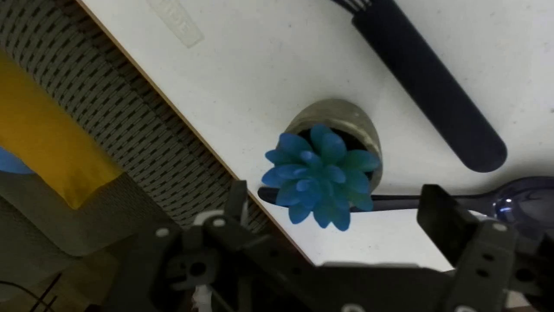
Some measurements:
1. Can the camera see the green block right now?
nope
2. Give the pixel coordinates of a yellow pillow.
(x=47, y=134)
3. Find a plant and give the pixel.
(x=323, y=173)
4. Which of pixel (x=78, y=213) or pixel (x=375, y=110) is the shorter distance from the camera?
When pixel (x=78, y=213) and pixel (x=375, y=110) are compared by distance to the camera, the closer is pixel (x=375, y=110).
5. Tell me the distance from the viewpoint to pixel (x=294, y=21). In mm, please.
In this image, the depth of pixel (x=294, y=21) is roughly 195 millimetres.
